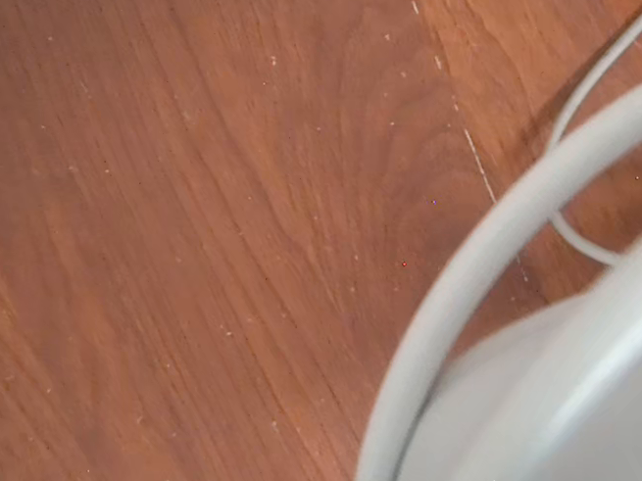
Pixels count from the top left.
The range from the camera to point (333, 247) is 23.1 cm.
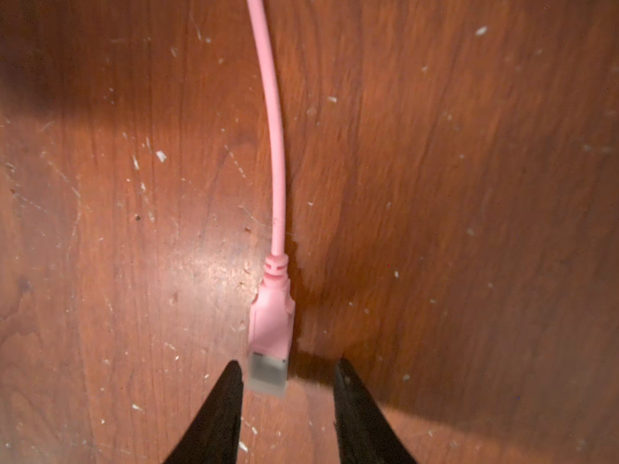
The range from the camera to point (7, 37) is 8.6 cm.
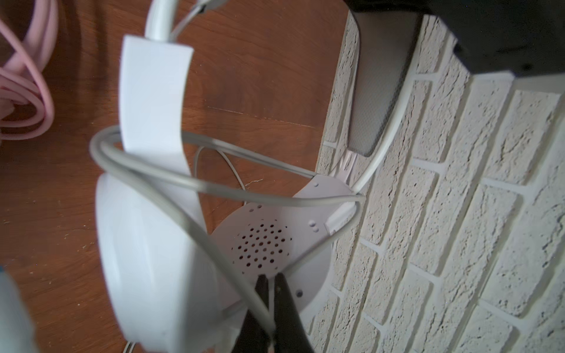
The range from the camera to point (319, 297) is 11.1 cm.
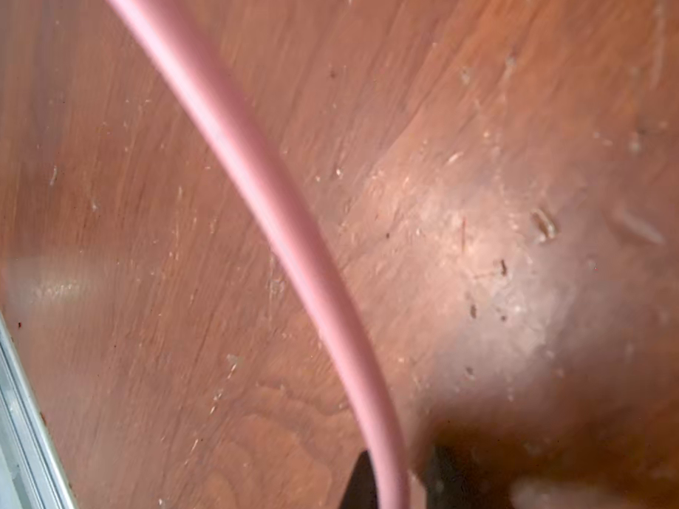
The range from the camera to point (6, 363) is 32.2 cm.
